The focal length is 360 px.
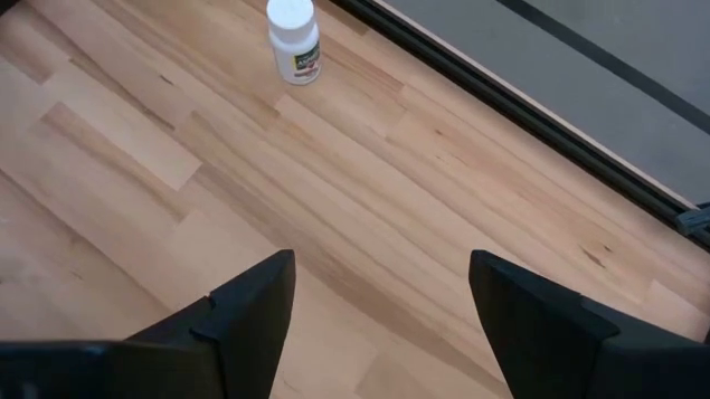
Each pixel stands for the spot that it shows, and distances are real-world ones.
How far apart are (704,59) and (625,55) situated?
1.185 feet

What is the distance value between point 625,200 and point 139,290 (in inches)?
21.29

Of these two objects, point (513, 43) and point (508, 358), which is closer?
point (508, 358)

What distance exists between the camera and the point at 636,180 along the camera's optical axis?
1.338 feet

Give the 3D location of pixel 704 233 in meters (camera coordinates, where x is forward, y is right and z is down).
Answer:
(0.396, 0.386, 0.037)

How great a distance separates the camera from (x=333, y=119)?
416 mm

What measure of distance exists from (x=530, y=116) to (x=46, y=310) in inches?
21.74

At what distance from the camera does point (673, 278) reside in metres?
0.398

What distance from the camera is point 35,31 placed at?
0.424 m

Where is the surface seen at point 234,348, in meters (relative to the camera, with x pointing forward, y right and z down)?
(0.064, -0.021, 0.026)

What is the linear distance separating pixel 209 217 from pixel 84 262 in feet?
0.430

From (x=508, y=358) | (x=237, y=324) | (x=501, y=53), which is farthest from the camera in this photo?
(x=501, y=53)

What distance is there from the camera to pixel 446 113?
426 mm

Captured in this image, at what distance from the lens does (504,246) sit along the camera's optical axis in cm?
39.3

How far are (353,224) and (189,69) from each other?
0.869 feet

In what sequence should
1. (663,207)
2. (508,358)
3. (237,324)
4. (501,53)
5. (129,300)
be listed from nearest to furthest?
(237,324), (508,358), (129,300), (663,207), (501,53)

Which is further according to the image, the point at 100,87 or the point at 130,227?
the point at 100,87

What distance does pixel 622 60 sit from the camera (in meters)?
1.546

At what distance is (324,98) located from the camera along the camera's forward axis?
1.384 feet

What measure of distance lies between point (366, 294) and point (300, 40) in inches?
10.33

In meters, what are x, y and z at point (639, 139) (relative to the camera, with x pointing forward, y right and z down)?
(1.461, 1.155, -0.246)

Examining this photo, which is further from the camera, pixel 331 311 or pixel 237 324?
pixel 331 311

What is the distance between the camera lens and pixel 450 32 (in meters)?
1.468
